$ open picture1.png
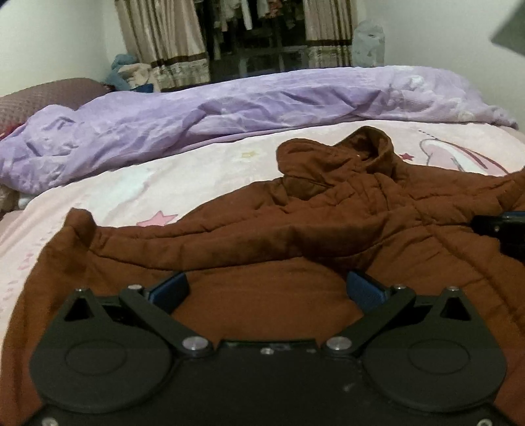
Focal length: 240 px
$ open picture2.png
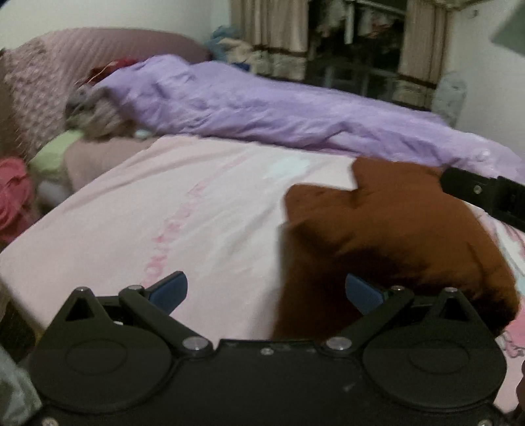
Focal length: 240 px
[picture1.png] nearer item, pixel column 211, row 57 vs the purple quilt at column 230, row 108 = The purple quilt at column 230, row 108
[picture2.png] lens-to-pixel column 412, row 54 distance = 71.2 in
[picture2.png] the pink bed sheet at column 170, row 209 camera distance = 15.0 in
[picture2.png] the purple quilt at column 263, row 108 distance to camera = 27.6 in
